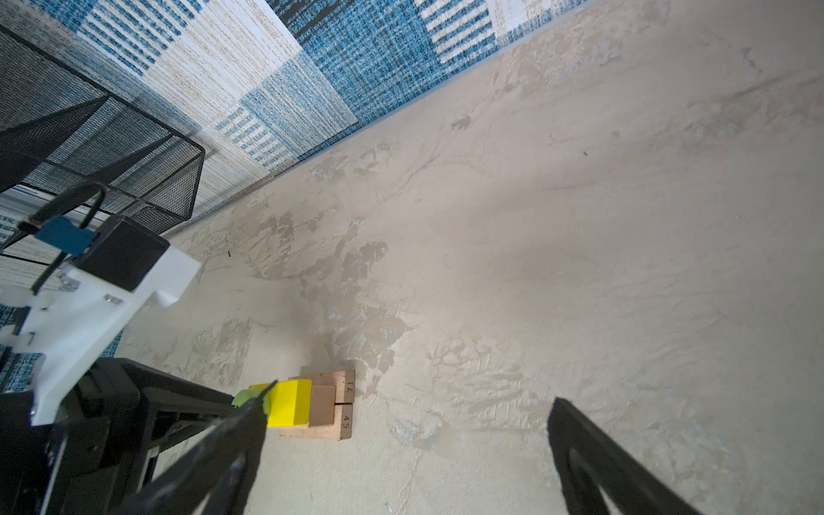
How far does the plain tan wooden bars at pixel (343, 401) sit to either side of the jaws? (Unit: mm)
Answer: About 53 millimetres left.
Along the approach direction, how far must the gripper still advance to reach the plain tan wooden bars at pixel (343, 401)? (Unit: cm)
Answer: About 11.0 centimetres along the axis.
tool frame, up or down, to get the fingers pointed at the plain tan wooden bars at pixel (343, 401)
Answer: Go down.
